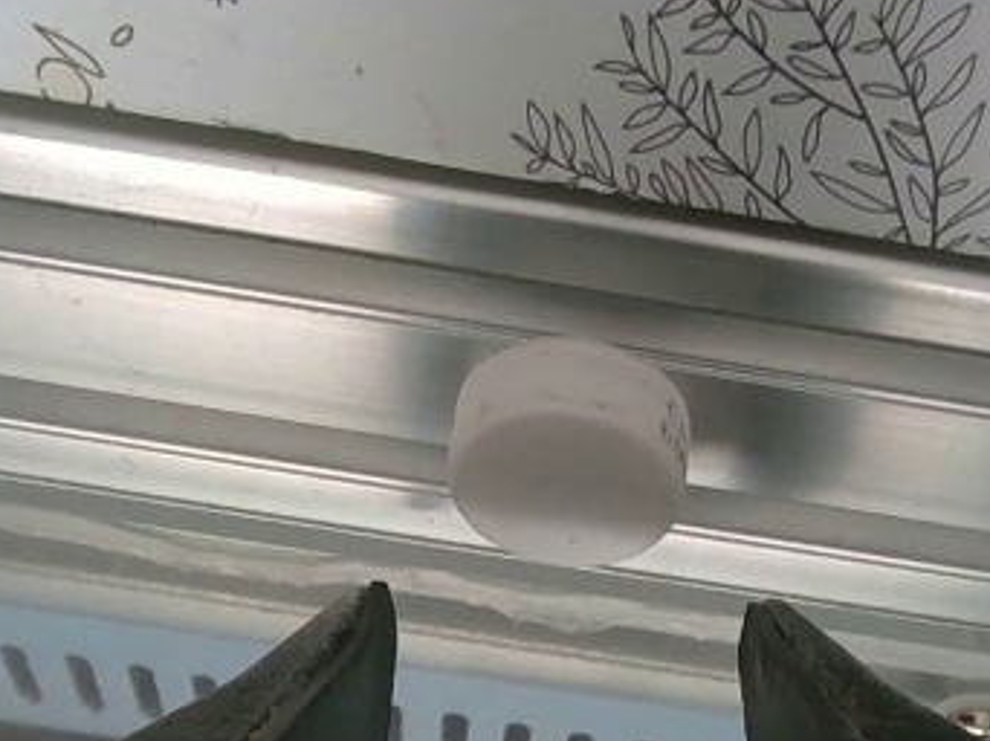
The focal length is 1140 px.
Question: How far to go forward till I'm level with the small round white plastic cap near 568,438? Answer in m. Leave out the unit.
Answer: 0.009

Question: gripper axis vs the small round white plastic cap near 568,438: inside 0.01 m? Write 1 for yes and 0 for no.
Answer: 0

